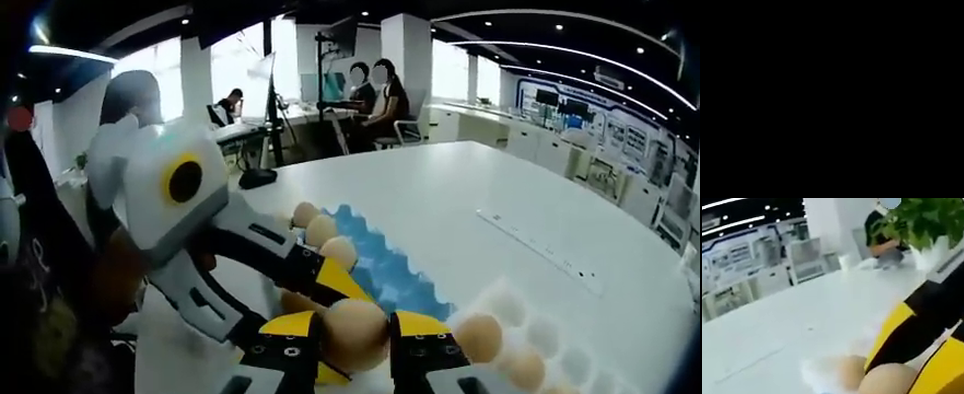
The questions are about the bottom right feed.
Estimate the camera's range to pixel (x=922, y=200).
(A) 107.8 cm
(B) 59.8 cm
B
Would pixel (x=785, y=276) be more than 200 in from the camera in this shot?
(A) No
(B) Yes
A
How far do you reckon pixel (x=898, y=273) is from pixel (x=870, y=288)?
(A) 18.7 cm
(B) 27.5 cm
A
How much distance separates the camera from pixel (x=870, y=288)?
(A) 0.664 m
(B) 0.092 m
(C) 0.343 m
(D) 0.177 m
A
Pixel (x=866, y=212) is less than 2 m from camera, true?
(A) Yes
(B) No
B
